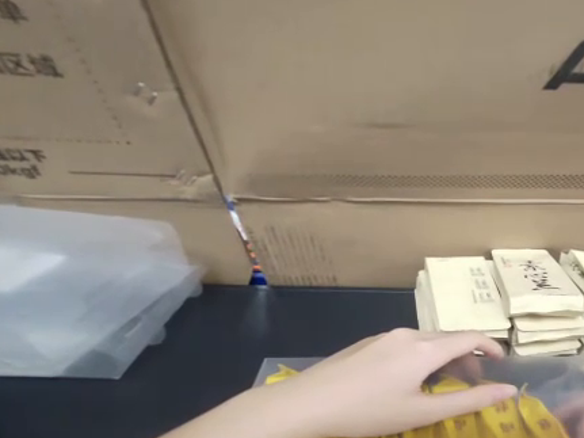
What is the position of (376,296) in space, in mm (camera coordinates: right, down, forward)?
(86, 106, 466)

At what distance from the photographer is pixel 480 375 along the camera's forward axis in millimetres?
252

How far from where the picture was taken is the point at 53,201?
0.46 meters

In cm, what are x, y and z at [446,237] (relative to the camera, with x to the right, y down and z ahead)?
(13.8, 1.6, 39.0)

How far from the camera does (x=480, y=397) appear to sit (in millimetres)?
199

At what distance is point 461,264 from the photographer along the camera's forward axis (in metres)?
0.36

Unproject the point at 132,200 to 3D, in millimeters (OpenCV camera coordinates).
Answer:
(-120, -13, 436)

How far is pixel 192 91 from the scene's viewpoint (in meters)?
0.36

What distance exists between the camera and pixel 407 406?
0.650 ft

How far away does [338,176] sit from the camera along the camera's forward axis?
36.8 cm

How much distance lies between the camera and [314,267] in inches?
17.48

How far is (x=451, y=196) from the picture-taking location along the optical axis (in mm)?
358
